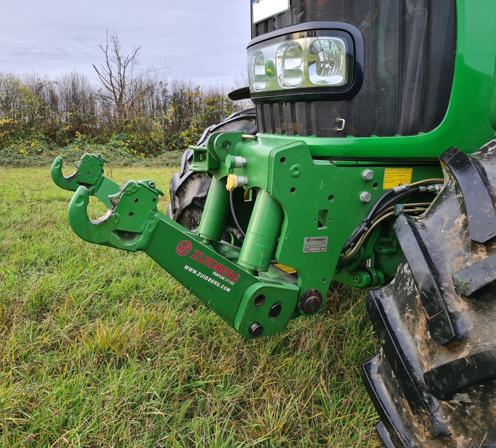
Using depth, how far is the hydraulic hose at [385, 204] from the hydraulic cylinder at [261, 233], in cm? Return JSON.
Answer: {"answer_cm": 41.5}
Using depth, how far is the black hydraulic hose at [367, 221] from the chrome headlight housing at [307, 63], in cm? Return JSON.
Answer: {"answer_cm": 53.2}
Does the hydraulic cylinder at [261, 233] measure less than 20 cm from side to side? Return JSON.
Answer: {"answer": true}
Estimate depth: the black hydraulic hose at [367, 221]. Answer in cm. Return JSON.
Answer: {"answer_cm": 207.9}
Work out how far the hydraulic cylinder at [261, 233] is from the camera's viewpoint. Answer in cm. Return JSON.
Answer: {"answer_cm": 203.2}
